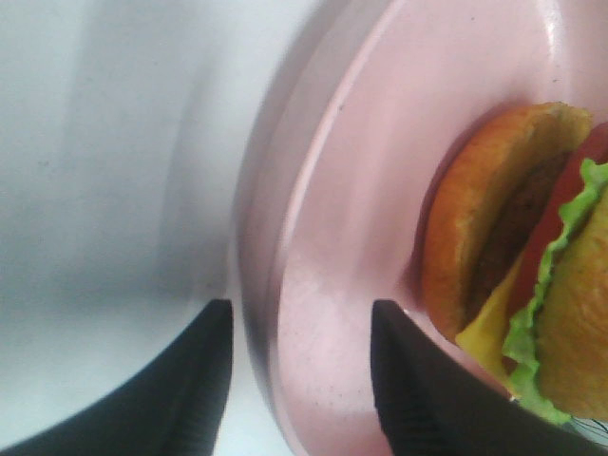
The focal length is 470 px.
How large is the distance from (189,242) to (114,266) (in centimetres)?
1.9

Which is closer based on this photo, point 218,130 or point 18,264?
point 18,264

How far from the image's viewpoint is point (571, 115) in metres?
0.169

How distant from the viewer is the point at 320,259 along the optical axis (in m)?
0.153

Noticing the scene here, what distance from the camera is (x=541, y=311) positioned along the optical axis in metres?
0.142

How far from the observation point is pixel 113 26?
96 mm

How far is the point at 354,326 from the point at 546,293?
0.064 metres

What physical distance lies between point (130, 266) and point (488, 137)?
0.426ft

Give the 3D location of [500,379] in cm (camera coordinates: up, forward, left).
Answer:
(-5.4, 15.1, -6.2)

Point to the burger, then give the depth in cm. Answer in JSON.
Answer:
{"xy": [518, 275], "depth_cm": 14.8}

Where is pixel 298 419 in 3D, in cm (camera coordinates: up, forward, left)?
(-7.0, 15.9, 0.2)

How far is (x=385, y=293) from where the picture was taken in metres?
0.180

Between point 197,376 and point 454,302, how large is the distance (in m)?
0.110

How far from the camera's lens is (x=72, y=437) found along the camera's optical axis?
62mm

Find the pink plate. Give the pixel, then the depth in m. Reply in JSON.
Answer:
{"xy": [380, 190], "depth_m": 0.163}

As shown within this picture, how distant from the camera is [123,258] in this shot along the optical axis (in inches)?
4.39

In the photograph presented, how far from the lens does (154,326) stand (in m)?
0.122

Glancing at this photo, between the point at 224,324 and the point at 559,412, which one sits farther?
the point at 559,412

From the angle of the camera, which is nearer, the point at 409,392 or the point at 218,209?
the point at 409,392
